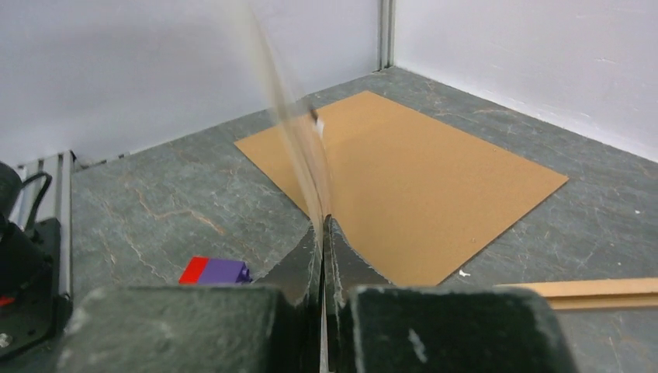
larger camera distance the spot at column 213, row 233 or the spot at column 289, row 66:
the spot at column 289, row 66
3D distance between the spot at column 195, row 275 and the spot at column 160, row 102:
17.6 inches
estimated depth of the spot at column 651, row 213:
15.0 inches
